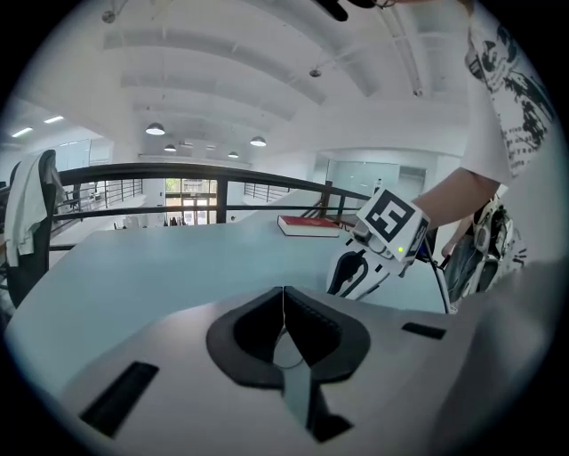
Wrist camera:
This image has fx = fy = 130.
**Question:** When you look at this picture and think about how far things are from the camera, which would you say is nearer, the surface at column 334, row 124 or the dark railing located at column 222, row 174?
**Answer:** dark railing located at column 222, row 174

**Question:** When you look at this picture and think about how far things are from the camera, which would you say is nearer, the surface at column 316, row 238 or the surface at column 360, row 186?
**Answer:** surface at column 316, row 238

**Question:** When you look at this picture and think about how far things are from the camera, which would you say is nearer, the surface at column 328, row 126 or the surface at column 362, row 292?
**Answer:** surface at column 362, row 292

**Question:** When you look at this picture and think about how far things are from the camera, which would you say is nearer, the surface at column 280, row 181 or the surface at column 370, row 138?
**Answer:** surface at column 280, row 181

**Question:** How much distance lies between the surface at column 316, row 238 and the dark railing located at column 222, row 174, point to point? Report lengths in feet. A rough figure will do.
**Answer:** 2

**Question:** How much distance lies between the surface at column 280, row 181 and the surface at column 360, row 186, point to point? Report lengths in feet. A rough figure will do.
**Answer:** 11

